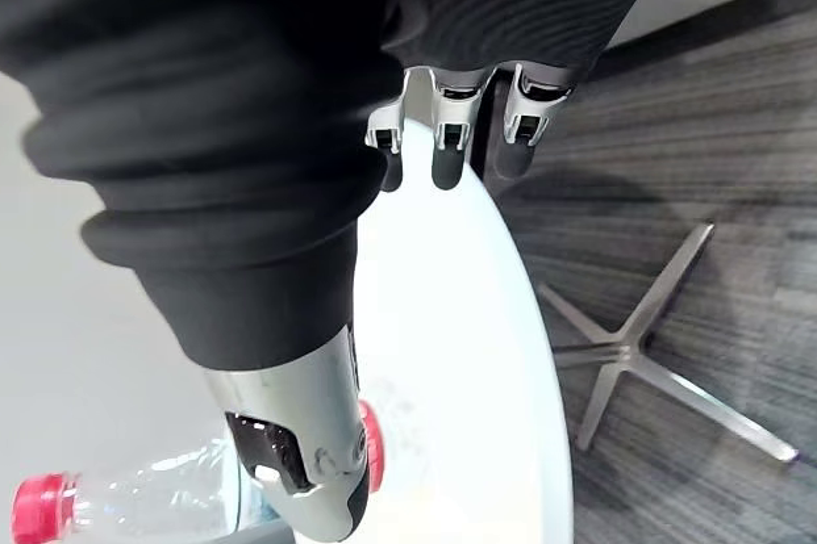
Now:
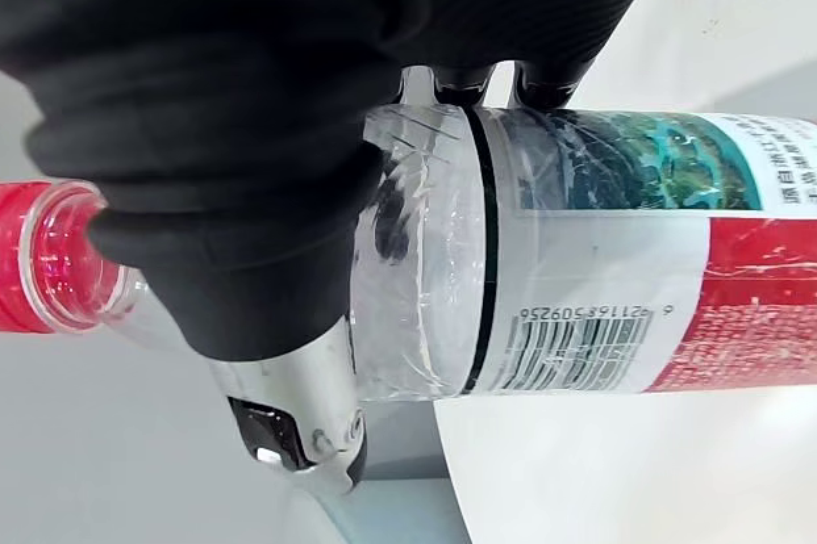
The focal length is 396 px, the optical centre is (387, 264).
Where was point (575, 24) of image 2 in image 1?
on the gripper
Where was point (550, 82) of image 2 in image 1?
on the gripper
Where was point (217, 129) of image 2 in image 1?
on the gripper
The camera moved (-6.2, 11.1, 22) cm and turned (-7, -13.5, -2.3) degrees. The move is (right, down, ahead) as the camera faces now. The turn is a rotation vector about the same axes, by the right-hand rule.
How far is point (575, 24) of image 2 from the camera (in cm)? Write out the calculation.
In image 1: it moves with the camera, so can't triangulate
Depth: about 6.2 cm
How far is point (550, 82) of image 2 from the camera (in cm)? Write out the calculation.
In image 1: it moves with the camera, so can't triangulate
Depth: about 8.7 cm
